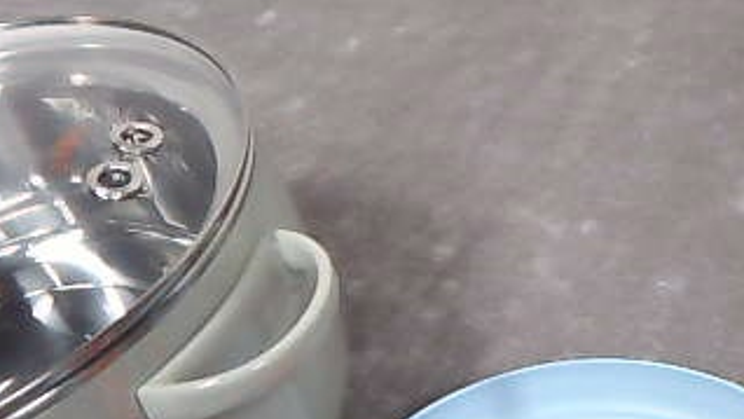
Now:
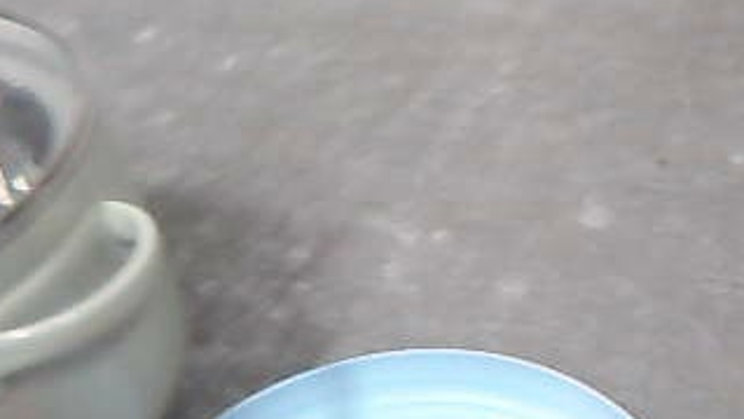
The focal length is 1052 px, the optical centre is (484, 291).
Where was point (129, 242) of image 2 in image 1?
[303, 270]
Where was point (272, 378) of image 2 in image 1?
[435, 386]
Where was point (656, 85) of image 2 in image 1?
out of view
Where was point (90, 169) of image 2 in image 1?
[256, 194]
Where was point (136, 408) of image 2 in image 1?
out of view
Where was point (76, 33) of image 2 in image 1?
[197, 17]
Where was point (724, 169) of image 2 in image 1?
out of view
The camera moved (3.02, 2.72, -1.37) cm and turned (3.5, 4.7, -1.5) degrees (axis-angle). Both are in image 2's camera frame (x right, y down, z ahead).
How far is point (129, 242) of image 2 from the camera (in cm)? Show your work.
Match in image 1: (303, 270)
Lens distortion: small
Corrected for the turn = (303, 270) rotated by (-3.5, -4.7, 1.5) degrees = (212, 329)
Parallax in y = 329 - 242 = 87 px
Pixels from centre = 329 - 291 = 38 px
Depth = (focal length * move down - pixels from centre * move ahead) / parallax = (1052 * 2.72 - 38 * (-1.37)) / 87 = (2861.44 - (-52.06)) / 87 = 2913.5 / 87 = 33.5 cm
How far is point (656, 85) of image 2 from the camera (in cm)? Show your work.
Match in image 1: out of view, so can't triangulate
Depth by eye ≈ 59.6 cm
